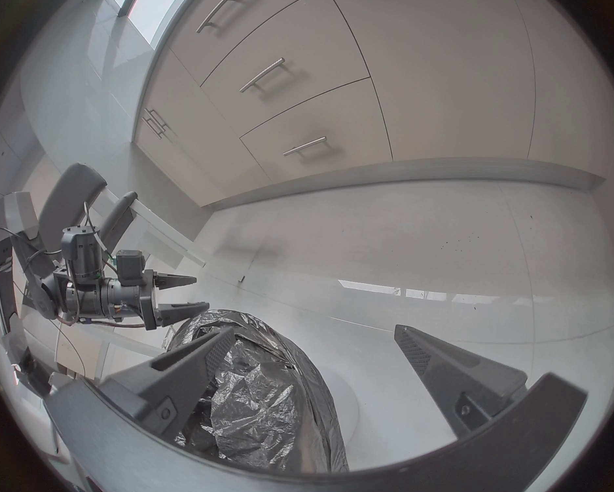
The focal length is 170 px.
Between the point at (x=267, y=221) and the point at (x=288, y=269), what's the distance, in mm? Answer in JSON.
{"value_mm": 305}
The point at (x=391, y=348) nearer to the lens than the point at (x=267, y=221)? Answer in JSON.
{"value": true}
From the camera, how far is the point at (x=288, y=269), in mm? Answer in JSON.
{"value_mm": 512}
